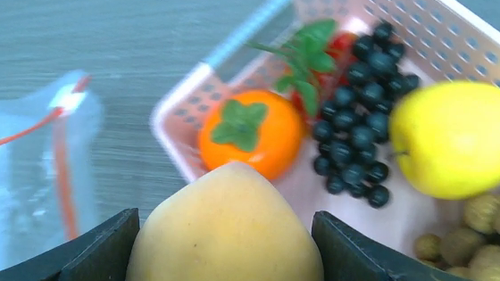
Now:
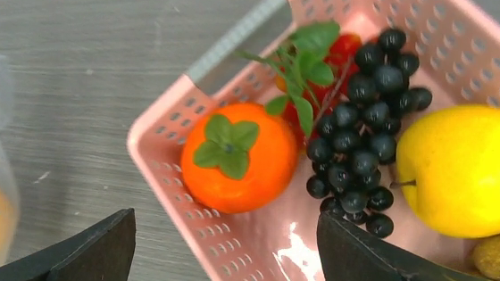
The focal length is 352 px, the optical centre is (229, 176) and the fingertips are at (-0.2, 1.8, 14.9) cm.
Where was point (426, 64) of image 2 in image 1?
[414, 55]
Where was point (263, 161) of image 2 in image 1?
[272, 137]
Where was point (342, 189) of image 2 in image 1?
[343, 164]
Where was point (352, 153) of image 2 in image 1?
[351, 130]
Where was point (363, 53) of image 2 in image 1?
[358, 44]
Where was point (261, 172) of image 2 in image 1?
[270, 146]
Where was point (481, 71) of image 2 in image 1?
[459, 53]
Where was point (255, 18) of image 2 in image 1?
[265, 13]
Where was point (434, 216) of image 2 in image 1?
[427, 181]
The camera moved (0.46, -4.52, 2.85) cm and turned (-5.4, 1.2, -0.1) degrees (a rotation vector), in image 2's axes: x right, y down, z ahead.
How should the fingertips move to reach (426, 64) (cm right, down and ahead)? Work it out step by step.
Same point in image 1: (414, 55)
Lens distortion: small
With the camera's turn undone = (414, 55) rotated by (5.4, -1.2, 0.1) degrees = (412, 18)
Parallax in y = 18 − 64 = -46 px
Pixels from centre = 18 − 176 = -158 px
Depth = (focal length × move down − pixels from centre × move ahead) / parallax = (352 × (-4.52) − (-158) × 2.85) / (-46) = (-1591.04 − (-450.3)) / (-46) = -1140.74 / (-46) = 24.8 cm
Right of the camera ≈ 14.0 cm
Down from the camera ≈ -8.0 cm
Offset = (right, down, depth) − fingertips = (14.0, -8.0, 24.8) − (-0.2, 1.8, 14.9) = (14.2, -9.8, 9.9) cm
Between the fingers? no
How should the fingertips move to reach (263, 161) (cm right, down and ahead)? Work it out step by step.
Same point in image 1: (272, 137)
Lens distortion: small
With the camera's turn undone = (272, 137) rotated by (5.4, -1.2, 0.1) degrees = (265, 103)
Parallax in y = 103 − 161 = -58 px
Pixels from centre = 103 − 176 = -73 px
Depth = (focal length × move down − pixels from centre × move ahead) / parallax = (352 × (-4.52) − (-73) × 2.85) / (-58) = (-1591.04 − (-208.05)) / (-58) = -1382.99 / (-58) = 23.8 cm
Right of the camera = (x − centre x) × depth / focal length = (263 − 229) × 23.8 / 352 = 2.3 cm
Down from the camera = (y − centre y) × depth / focal length = (161 − 176) × 23.8 / 352 = -1.0 cm
Offset = (right, down, depth) − fingertips = (2.3, -1.0, 23.8) − (-0.2, 1.8, 14.9) = (2.5, -2.8, 8.9) cm
Between the fingers? no
